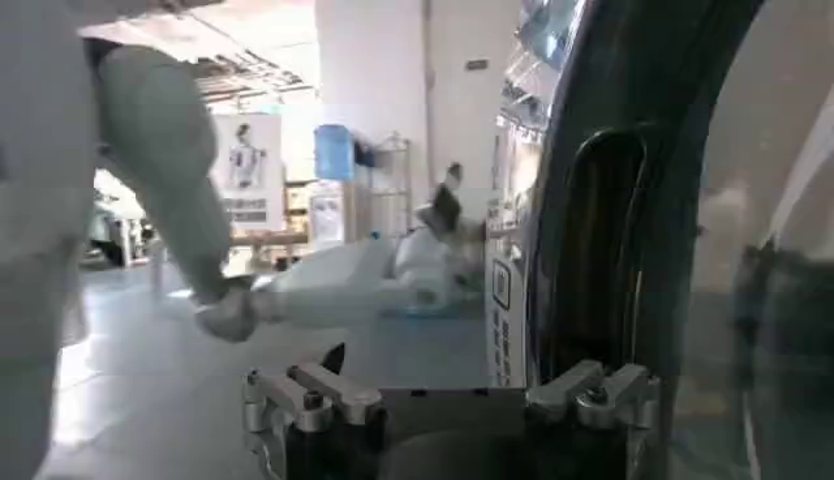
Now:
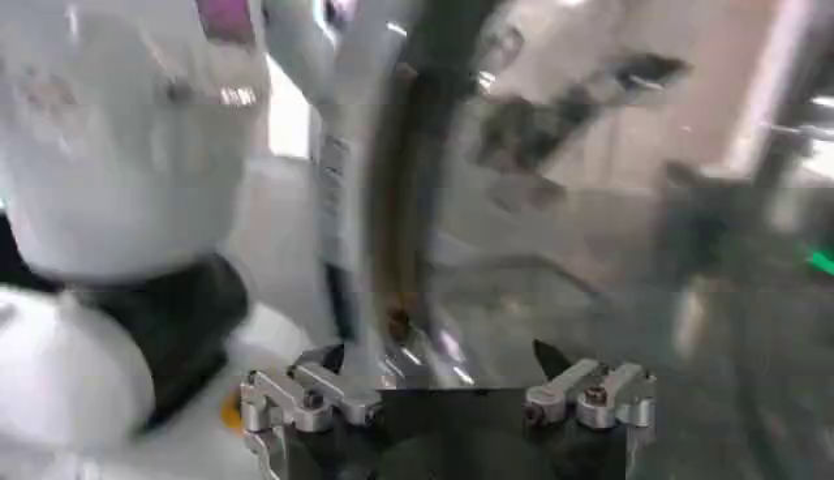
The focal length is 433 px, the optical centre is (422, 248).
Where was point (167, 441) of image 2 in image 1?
out of view
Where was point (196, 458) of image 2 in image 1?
out of view
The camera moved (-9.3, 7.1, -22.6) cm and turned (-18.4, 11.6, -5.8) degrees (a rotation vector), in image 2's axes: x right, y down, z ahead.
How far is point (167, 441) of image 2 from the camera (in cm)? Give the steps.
Match in image 1: out of view, so can't triangulate
Depth ≈ 46.0 cm
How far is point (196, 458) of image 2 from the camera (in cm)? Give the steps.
Match in image 1: out of view, so can't triangulate
Depth ≈ 44.8 cm
